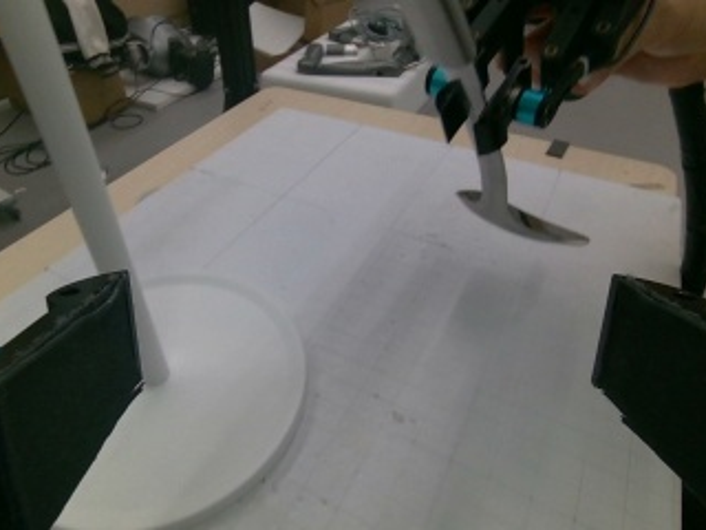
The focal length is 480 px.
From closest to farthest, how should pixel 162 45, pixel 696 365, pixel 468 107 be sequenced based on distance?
1. pixel 696 365
2. pixel 468 107
3. pixel 162 45

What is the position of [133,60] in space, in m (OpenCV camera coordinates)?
(-1.047, -0.974, 2.201)

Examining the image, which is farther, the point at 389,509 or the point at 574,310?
the point at 574,310

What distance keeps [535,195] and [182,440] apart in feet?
1.402

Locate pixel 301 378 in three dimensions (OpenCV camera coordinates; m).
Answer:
(-0.036, 0.078, 0.329)

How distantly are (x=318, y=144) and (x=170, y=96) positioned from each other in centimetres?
192.7

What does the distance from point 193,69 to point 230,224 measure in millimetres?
2117

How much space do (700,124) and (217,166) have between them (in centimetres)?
45.6

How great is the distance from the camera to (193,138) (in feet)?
2.143

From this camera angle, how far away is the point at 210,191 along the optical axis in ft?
1.720

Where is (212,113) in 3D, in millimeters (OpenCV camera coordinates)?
(-641, -689, 2139)

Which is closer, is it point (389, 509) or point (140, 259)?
point (389, 509)

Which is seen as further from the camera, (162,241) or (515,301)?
(162,241)

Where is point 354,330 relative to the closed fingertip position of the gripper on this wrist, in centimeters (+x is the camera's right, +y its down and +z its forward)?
(-0.1, 4.4, 26.4)

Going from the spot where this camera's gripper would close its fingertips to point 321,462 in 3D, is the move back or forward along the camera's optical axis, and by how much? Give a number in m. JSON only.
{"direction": "forward", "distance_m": 0.182}

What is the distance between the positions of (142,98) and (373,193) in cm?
206.6

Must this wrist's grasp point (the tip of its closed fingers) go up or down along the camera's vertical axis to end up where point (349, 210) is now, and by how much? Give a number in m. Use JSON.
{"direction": "up", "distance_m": 0.064}

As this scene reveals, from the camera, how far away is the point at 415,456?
0.990 ft

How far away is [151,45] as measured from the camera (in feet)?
7.394

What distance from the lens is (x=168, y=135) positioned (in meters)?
1.973

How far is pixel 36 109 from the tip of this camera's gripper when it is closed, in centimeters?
17.4

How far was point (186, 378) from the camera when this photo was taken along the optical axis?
1.066 ft

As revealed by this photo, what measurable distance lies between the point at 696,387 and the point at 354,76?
2054 mm

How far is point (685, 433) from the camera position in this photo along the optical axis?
0.252 ft

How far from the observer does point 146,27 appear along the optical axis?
2.251m

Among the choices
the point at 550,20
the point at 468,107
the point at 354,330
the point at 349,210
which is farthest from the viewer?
the point at 349,210

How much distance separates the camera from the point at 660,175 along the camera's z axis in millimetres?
591
